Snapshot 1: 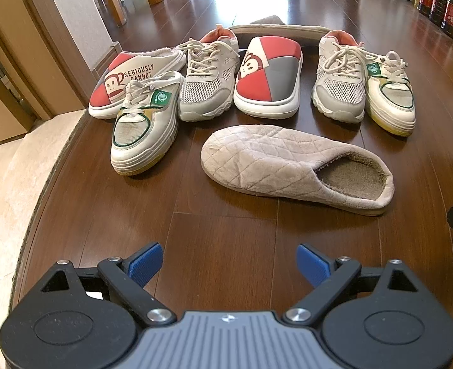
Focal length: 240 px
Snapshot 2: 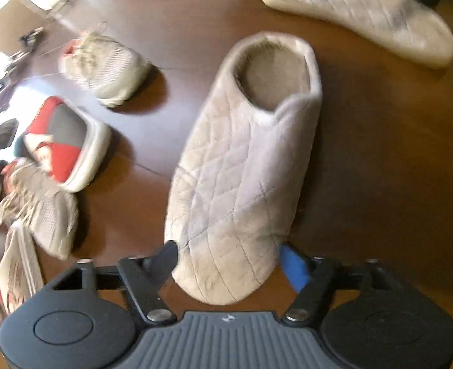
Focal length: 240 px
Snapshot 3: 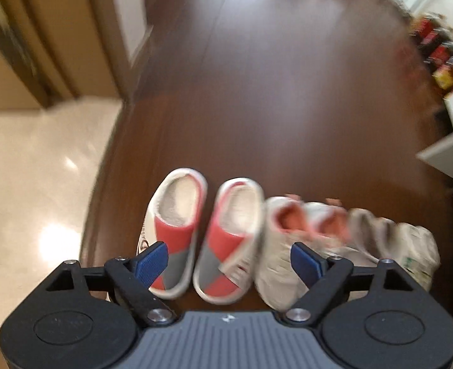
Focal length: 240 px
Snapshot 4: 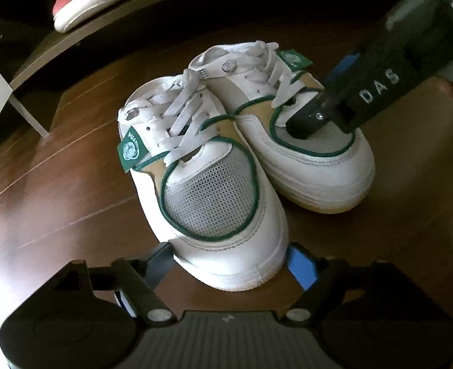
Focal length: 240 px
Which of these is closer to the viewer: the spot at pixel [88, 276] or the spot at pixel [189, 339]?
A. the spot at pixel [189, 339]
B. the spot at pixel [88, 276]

A

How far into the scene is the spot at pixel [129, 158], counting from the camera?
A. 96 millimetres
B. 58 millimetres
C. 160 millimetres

C

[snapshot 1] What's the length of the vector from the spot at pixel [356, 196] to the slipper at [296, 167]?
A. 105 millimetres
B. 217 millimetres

A

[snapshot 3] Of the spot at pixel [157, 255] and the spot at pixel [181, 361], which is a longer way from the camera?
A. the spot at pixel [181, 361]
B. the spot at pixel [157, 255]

B

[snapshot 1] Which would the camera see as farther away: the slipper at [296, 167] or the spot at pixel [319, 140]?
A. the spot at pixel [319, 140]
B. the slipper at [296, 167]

A

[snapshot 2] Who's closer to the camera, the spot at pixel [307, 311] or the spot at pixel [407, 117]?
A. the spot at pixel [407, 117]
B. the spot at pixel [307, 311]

B

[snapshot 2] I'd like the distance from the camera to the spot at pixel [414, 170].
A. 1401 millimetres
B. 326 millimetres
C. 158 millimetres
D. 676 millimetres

C

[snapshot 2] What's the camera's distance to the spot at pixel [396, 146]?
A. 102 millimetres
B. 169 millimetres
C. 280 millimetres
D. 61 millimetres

B

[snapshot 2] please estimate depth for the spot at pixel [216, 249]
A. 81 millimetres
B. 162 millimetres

B

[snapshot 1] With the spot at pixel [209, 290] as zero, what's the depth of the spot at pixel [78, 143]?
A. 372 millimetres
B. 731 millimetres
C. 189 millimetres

C

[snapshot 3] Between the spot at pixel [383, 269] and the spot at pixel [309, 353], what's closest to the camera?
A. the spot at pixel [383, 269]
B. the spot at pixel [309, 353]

B

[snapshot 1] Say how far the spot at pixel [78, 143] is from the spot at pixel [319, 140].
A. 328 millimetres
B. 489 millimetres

B

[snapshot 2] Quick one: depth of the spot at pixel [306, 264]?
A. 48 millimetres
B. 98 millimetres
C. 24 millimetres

B

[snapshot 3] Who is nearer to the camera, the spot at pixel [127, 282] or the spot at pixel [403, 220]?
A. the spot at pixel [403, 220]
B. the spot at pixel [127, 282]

B

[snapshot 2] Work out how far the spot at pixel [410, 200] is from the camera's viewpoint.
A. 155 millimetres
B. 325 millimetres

A

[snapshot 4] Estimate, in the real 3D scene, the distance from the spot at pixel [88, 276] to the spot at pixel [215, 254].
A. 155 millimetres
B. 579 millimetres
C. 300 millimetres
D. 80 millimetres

D

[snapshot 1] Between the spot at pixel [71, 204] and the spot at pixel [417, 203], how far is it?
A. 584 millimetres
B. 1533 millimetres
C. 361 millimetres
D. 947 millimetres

A

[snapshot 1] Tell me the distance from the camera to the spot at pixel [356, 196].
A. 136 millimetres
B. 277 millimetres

B

